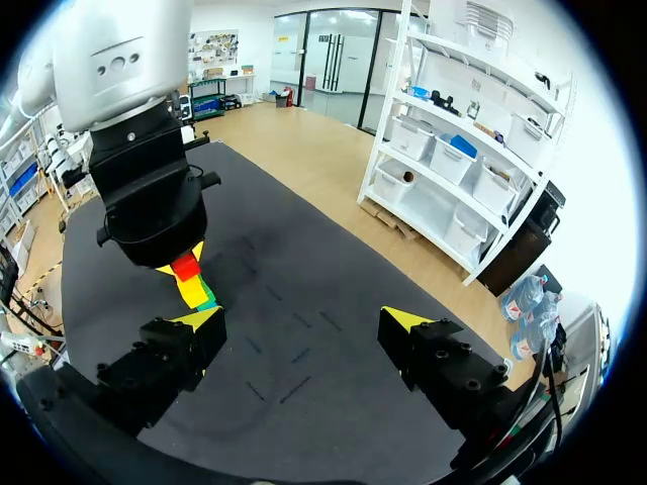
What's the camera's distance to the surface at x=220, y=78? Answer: The distance between the lens and the surface at x=220, y=78 is 2679 mm.
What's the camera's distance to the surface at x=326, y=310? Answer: The distance between the lens and the surface at x=326, y=310 is 337 mm.
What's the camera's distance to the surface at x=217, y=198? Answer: The distance between the lens and the surface at x=217, y=198 is 496 mm.
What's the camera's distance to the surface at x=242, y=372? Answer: The distance between the lens and the surface at x=242, y=372 is 250 mm.
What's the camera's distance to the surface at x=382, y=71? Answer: The distance between the lens and the surface at x=382, y=71 is 2276 mm.
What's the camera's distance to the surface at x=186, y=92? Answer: The distance between the lens and the surface at x=186, y=92 is 2109 mm.
